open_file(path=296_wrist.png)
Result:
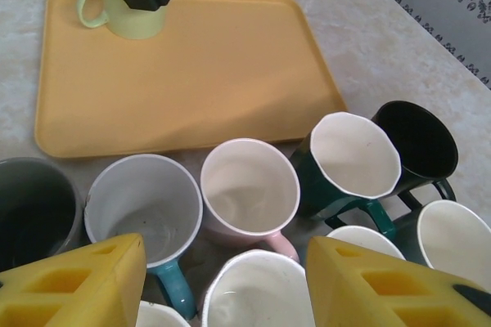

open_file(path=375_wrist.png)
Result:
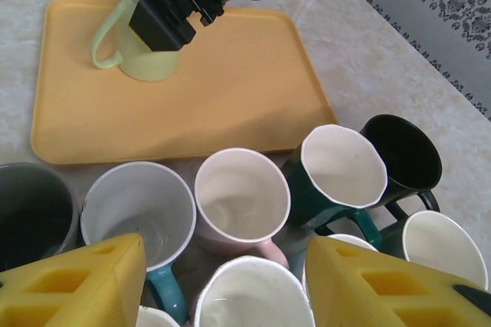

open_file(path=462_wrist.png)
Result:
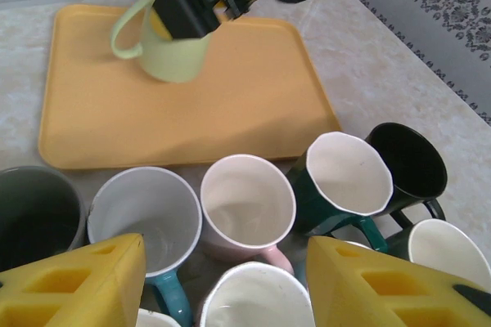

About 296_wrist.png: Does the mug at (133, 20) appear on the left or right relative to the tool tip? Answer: Left
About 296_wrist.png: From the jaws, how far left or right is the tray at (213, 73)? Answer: Left 1.8 cm
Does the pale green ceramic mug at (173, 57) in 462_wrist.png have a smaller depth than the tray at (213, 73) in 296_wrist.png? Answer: Yes
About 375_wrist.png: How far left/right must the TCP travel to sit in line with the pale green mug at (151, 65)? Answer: Left 9.2 cm
